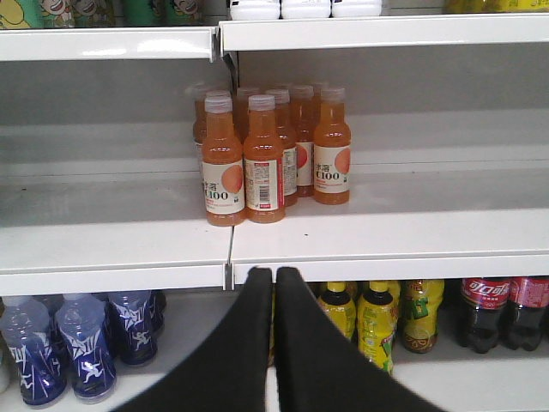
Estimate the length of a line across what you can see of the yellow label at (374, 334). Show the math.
Physical span ≈ 5.6 cm
Endpoints: (358, 333), (393, 336)
Span in pixels = √((393 − 358)² + (336 − 333)²) = 35 px
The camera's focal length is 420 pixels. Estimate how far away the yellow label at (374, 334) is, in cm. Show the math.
Distance = focal length × physical span ÷ span in pixels = 420 × 5.6 ÷ 35 = 67.2 cm
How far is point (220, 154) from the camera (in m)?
0.63
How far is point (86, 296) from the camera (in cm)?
68.7
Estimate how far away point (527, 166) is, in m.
0.89
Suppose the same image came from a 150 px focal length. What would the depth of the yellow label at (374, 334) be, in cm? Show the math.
Distance = focal length × physical span ÷ span in pixels = 150 × 5.6 ÷ 35 = 24.0 cm
